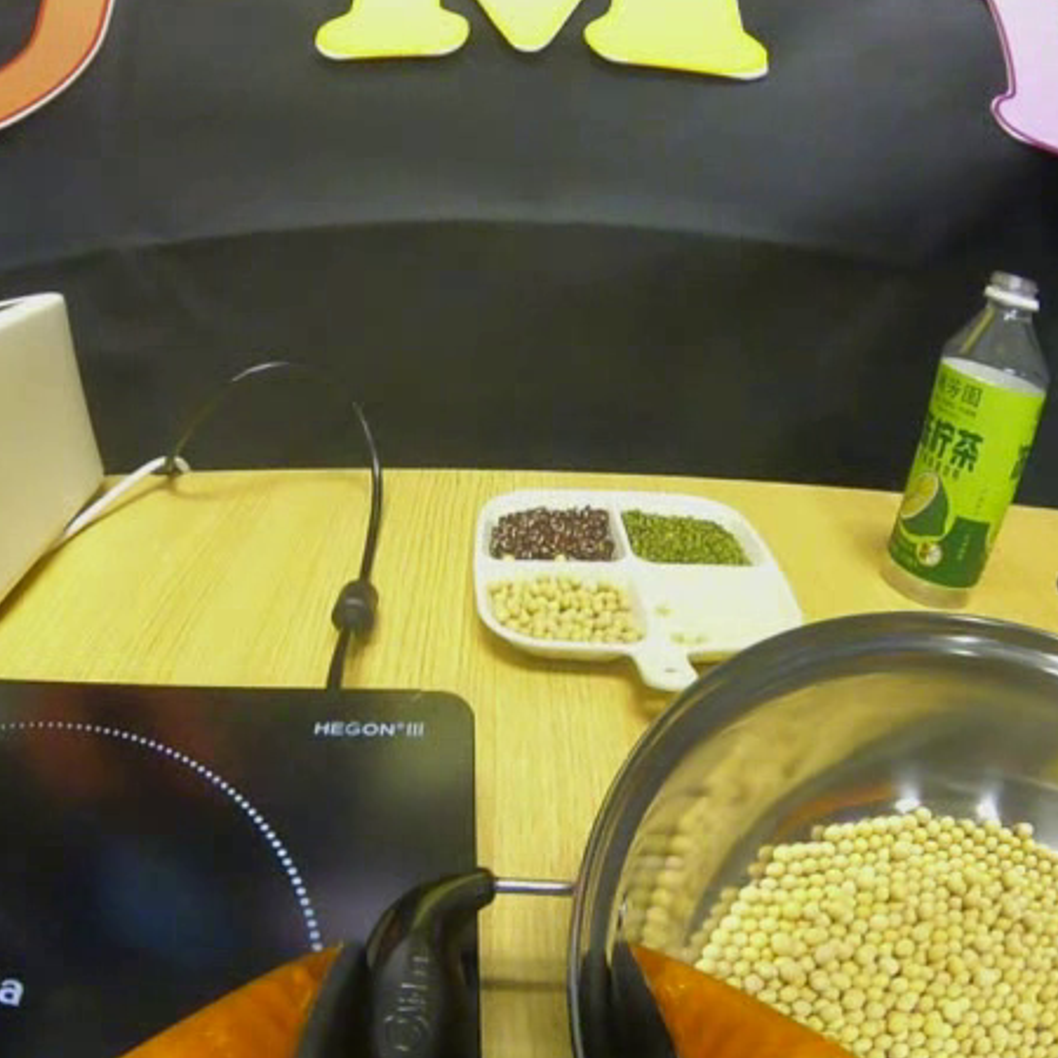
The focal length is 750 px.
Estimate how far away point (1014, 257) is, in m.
0.439
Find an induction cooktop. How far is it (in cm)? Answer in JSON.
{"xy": [17, 859], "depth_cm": 16.8}
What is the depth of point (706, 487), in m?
0.465
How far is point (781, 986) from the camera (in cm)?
17.5
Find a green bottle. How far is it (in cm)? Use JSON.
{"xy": [990, 377], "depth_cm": 27.9}
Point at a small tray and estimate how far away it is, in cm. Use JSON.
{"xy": [708, 607], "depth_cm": 33.0}
